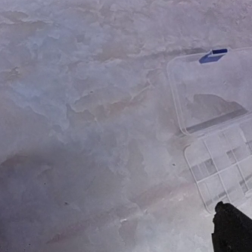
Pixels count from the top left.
**What forward advance puts the fingertips level with the blue latch at pixel [212, 56]?
(1) 28.7cm
(2) 16.5cm**
2

**Estimate the left/right move needed to align the gripper with the blue latch at pixel [212, 56].
(1) right by 10.8cm
(2) left by 10.8cm**
1

